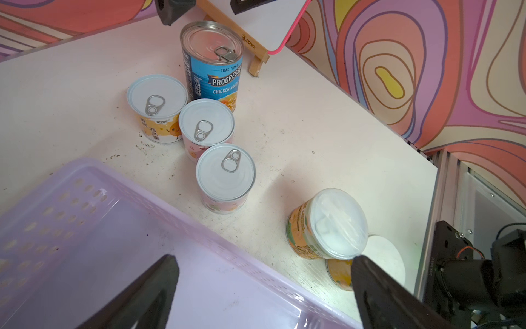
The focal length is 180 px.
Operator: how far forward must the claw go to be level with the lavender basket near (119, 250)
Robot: 8.7 centimeters.
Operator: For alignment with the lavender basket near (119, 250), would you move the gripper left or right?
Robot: Left.
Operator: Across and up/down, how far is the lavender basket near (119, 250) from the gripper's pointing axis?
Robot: 17.1 centimeters left, 9.8 centimeters down.
